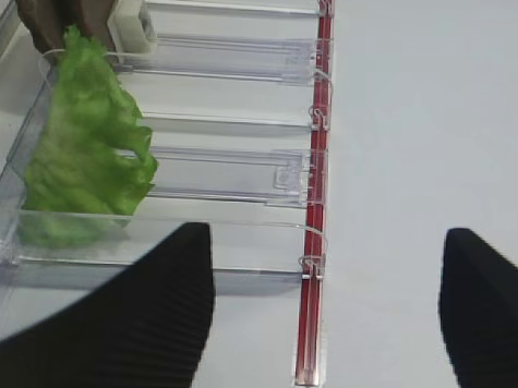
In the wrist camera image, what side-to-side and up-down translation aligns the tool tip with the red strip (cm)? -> 1.1 centimeters to the left; 11.8 centimeters down
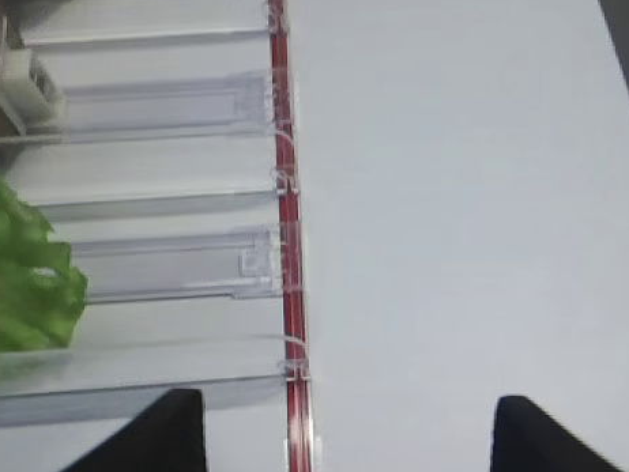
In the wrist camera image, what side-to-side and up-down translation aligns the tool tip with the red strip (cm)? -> 2.4 centimeters to the left; 10.5 centimeters down
